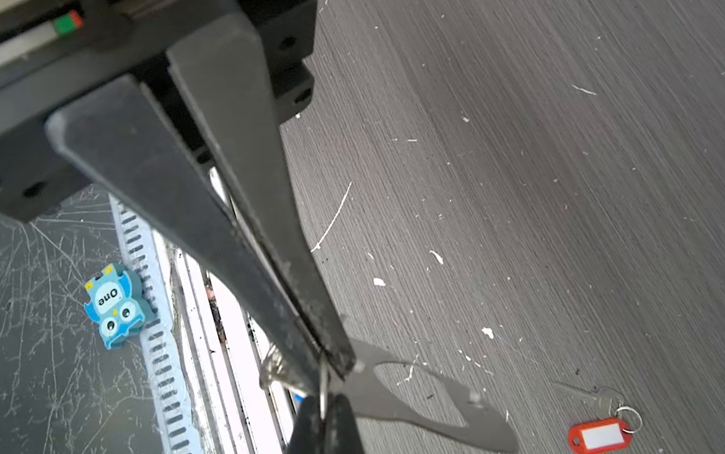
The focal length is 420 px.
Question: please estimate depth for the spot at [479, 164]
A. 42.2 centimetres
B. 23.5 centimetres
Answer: A

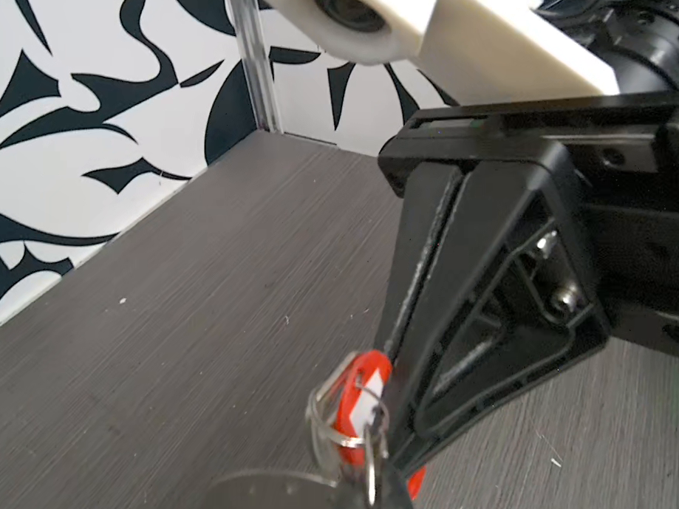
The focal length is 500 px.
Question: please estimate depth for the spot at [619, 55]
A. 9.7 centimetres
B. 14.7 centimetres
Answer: B

